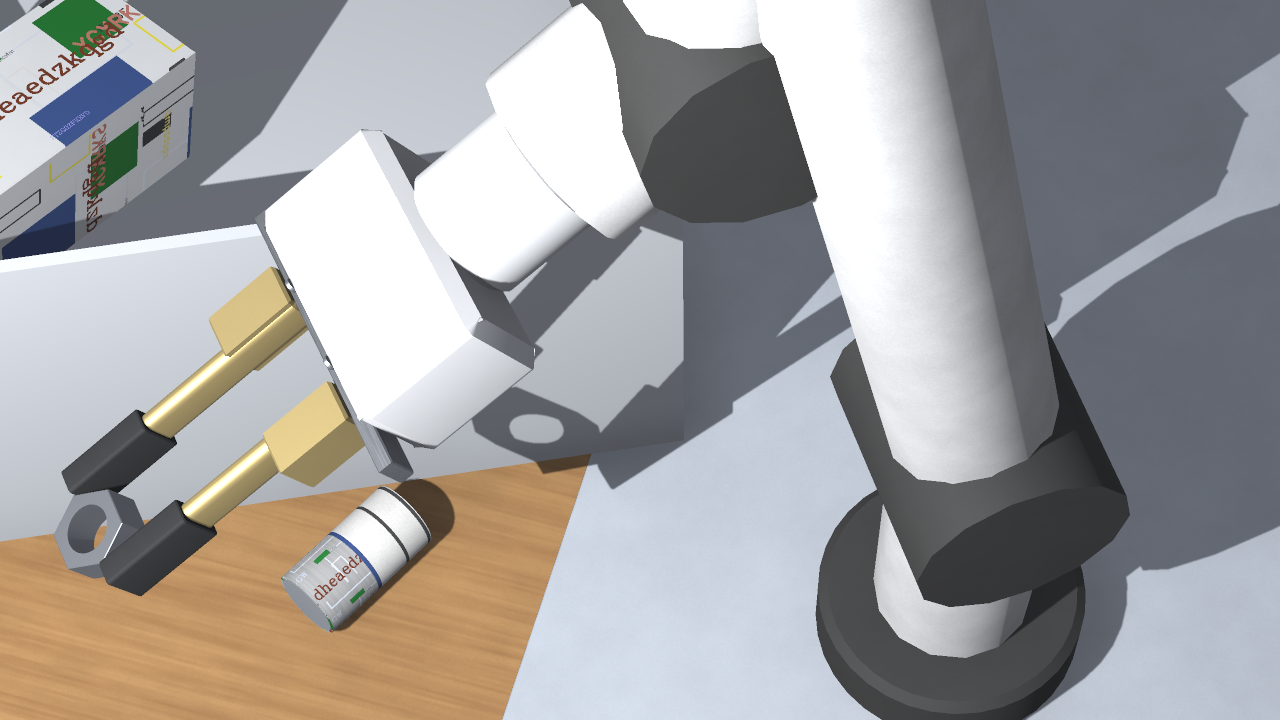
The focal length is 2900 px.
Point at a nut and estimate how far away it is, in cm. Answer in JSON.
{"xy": [86, 525], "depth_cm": 97.5}
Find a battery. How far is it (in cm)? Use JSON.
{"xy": [356, 558], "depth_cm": 126.3}
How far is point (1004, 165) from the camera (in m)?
0.918
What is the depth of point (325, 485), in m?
1.309
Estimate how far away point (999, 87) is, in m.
0.893
